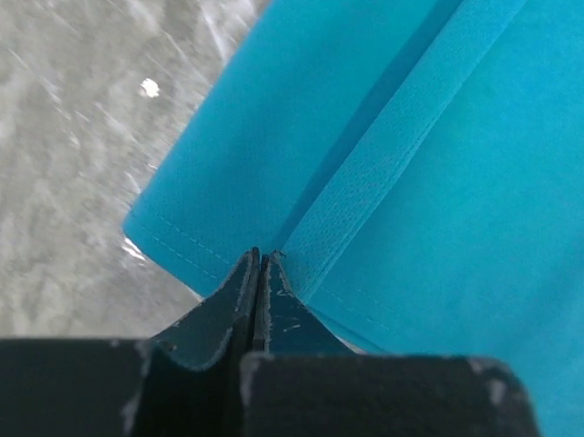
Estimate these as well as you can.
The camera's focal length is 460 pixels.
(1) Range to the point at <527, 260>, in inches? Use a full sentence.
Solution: The range from the camera to the point at <527, 260> is 7.7 inches.
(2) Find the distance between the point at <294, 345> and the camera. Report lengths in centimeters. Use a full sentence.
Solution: From the lens, the point at <294, 345> is about 7.8 centimeters away.
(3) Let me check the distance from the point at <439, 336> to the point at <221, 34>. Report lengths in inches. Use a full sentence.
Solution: In the real scene, the point at <439, 336> and the point at <221, 34> are separated by 5.9 inches, point to point.
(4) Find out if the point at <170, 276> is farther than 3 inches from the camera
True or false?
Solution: True.
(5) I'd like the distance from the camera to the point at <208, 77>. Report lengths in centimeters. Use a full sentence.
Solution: The distance between the lens and the point at <208, 77> is 17.5 centimeters.
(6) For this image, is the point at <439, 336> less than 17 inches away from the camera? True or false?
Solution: True.
